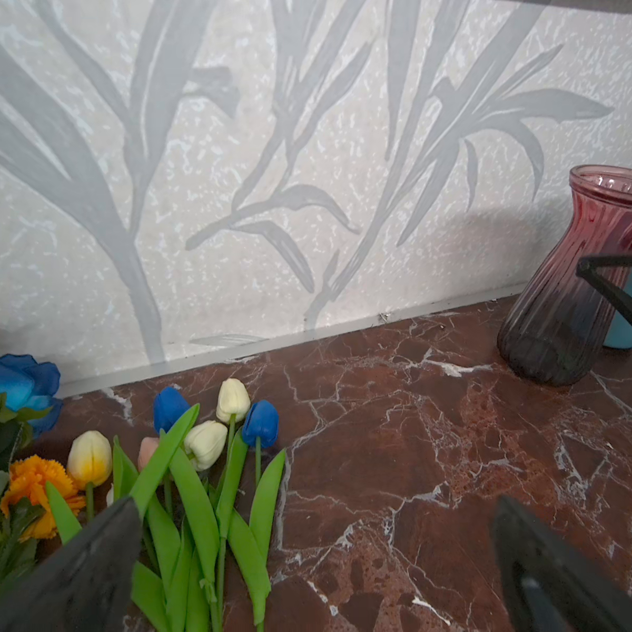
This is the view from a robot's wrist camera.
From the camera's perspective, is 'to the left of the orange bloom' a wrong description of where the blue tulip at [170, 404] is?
yes
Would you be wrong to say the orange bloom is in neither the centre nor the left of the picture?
yes
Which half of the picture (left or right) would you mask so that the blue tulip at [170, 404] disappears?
left
